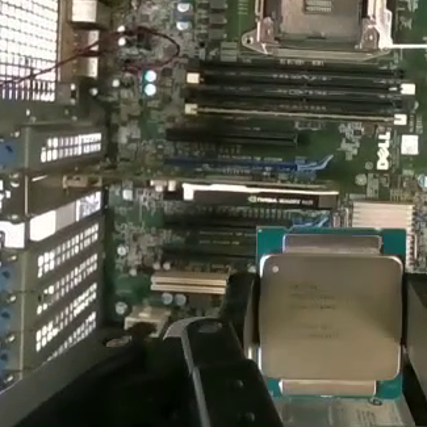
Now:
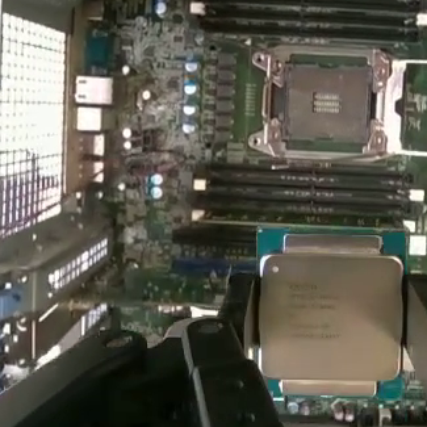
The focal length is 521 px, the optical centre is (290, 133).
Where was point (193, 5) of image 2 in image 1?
out of view
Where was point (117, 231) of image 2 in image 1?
[111, 131]
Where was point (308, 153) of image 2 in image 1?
[300, 51]
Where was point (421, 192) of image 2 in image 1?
[412, 86]
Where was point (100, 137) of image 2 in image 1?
[95, 33]
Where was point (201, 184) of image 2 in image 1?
[194, 77]
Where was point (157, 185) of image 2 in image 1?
[150, 82]
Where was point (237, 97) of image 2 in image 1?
out of view
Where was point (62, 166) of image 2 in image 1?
[56, 54]
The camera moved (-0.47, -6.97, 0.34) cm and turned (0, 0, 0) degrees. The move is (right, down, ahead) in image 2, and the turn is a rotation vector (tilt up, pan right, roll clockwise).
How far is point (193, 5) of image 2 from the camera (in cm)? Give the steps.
Match in image 1: out of view, so can't triangulate
Depth by eye: about 33.4 cm
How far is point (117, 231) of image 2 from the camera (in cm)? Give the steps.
Match in image 1: (111, 131)
Lens distortion: small
With the camera's turn undone = (111, 131) rotated by (0, 0, 0) degrees = (111, 131)
Parallax in y = 131 - 231 = -100 px
Pixels from centre = 131 - 133 = -2 px
Depth = (focal length * move down - pixels from centre * move ahead) / parallax = (521 * (-6.97) - (-2) * 0.34) / (-100) = (-3631.37 - (-0.68)) / (-100) = -3630.69 / (-100) = 36.3 cm
